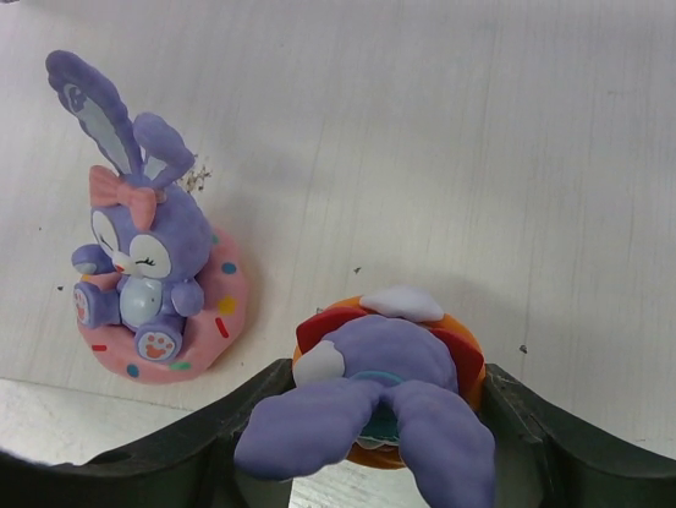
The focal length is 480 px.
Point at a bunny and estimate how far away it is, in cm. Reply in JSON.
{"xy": [150, 227], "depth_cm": 13.7}
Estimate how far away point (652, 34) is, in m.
0.191
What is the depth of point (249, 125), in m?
0.197
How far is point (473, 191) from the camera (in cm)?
18.3
